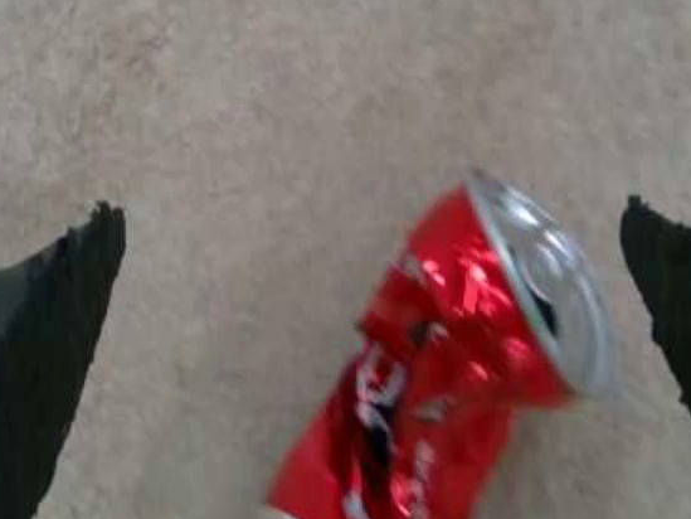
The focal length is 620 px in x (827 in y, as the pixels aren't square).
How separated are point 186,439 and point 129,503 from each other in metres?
0.025

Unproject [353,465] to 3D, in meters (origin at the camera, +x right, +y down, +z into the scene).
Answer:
(0.002, 0.039, 0.156)

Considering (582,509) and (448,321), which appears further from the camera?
(582,509)

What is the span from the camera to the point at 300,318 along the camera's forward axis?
8.37 inches

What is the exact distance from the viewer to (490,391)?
149mm

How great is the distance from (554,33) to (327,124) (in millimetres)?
88

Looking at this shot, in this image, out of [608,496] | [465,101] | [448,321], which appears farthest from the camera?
[465,101]

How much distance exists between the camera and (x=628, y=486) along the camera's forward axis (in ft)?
0.613

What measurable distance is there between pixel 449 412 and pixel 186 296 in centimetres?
10.7

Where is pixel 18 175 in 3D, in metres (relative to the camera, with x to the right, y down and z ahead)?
(-0.130, -0.025, 0.238)

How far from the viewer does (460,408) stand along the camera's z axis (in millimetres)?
154

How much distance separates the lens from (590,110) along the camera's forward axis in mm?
218

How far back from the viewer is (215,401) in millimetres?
209

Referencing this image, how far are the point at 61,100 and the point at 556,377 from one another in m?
0.206

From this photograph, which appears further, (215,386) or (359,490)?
(215,386)

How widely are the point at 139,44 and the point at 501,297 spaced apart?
0.176 m

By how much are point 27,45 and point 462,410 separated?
216 mm

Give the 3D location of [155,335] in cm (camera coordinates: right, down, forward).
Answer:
(-6.8, 2.0, 21.7)

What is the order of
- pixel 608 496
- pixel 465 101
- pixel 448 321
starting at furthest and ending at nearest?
pixel 465 101 > pixel 608 496 > pixel 448 321

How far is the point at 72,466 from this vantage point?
0.687 feet

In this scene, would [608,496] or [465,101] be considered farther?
[465,101]

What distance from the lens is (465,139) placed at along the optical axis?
0.221 metres

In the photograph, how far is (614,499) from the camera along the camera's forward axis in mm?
187
